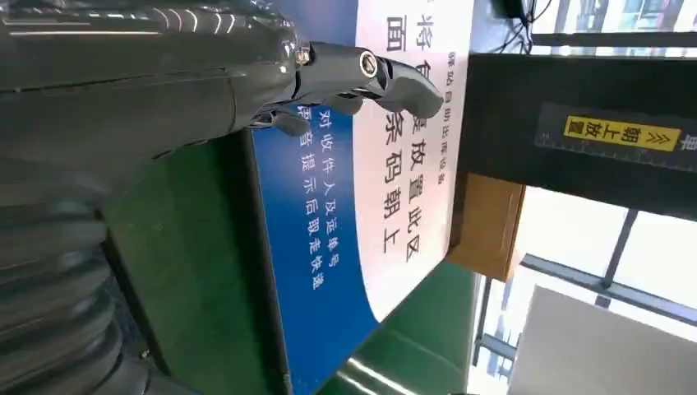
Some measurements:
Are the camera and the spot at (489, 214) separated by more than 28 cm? yes
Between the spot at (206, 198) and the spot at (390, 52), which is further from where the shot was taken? spot at (390, 52)
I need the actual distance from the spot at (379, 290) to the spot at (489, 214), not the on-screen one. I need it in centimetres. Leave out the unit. 18.7
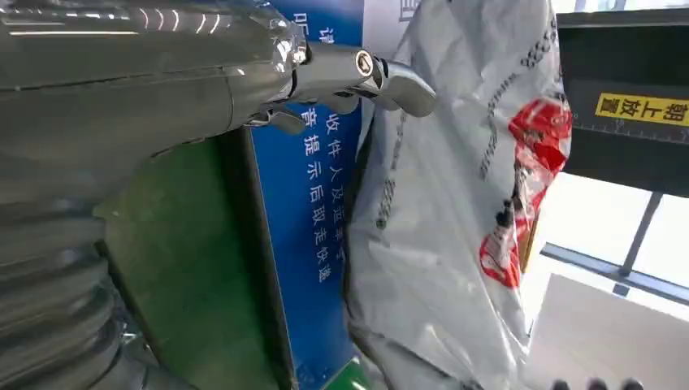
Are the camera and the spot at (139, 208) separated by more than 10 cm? yes
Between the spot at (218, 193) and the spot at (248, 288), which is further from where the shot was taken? spot at (248, 288)
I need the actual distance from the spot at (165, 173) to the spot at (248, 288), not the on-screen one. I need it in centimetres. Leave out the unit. 9.7
